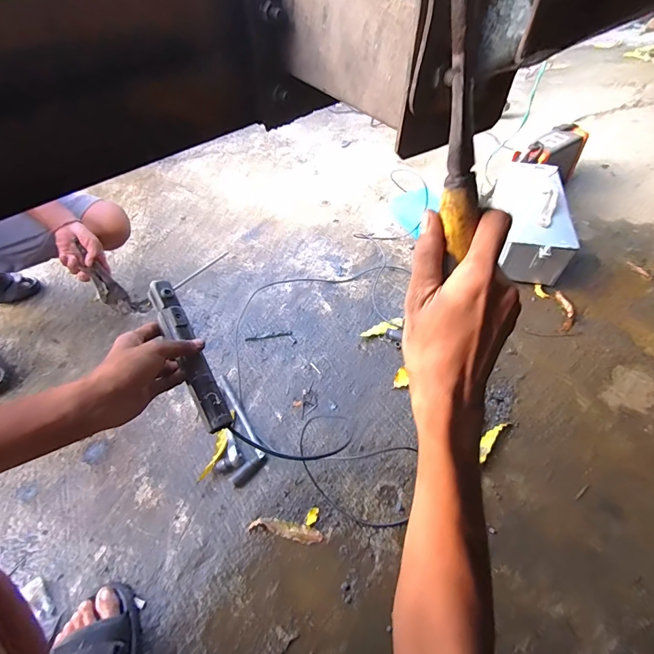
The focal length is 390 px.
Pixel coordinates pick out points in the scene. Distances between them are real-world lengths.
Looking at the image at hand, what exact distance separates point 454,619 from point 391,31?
1.460 ft

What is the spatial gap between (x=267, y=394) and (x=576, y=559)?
637 mm

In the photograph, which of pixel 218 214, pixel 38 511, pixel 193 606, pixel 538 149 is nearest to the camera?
pixel 193 606

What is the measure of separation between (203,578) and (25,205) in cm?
60.0

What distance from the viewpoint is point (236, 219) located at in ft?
4.39

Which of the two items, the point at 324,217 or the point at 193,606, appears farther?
the point at 324,217

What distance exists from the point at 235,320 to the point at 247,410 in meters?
0.26

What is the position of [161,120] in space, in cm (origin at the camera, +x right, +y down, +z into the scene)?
(-18.0, -22.4, 41.9)

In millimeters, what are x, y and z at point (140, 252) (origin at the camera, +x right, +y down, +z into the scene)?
(-594, -237, 1233)

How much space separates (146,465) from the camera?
756mm

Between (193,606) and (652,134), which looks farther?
(652,134)

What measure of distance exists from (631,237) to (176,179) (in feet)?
5.40

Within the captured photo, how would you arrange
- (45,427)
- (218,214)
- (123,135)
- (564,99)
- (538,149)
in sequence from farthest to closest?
(564,99) → (218,214) → (538,149) → (123,135) → (45,427)

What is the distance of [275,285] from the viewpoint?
105.4 centimetres

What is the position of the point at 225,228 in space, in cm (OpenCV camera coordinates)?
(-34.2, -33.2, 130.3)

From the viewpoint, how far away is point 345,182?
145.8 centimetres

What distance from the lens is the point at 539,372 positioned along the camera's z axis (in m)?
0.87

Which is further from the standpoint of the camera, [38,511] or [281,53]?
[38,511]

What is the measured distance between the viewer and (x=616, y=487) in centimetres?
70.7

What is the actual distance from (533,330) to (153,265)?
1082 millimetres

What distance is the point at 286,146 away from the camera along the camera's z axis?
178.1 cm

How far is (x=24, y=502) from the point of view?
0.71 m

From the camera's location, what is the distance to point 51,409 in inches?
12.54
